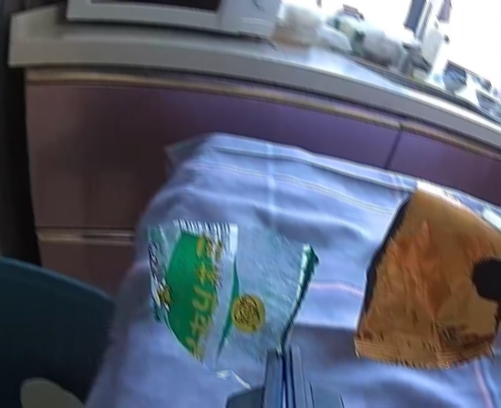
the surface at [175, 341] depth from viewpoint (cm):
19.3
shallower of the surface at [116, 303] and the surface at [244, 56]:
surface at [116, 303]
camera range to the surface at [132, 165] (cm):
65.4
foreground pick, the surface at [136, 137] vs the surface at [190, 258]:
surface at [190, 258]
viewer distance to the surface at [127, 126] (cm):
61.1
